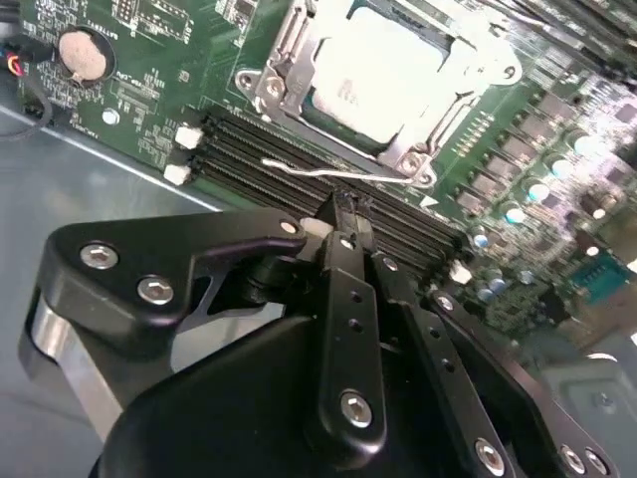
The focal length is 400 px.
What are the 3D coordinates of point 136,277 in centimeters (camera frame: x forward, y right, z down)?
(7.0, -3.2, 0.7)

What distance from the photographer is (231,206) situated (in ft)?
0.677

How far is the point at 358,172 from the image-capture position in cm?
19.0

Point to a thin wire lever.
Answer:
(362,176)

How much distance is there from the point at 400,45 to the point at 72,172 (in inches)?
6.22

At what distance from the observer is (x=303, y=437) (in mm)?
61

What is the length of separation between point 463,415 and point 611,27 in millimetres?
155

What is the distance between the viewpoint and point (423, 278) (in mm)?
218

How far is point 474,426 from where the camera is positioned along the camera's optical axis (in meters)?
0.069

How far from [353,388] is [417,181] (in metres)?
0.139

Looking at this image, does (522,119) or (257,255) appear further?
(522,119)

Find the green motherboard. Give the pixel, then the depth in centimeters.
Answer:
[150,80], 17.5 centimeters

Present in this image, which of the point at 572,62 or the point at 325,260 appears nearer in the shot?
the point at 325,260

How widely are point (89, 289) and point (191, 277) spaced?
0.71 inches

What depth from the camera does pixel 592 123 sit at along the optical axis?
0.166 m

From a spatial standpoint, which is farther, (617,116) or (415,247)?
(415,247)

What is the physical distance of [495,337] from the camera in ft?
0.783

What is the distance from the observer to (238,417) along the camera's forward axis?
0.060 metres

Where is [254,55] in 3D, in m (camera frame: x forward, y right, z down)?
(0.164, -0.026, -0.076)
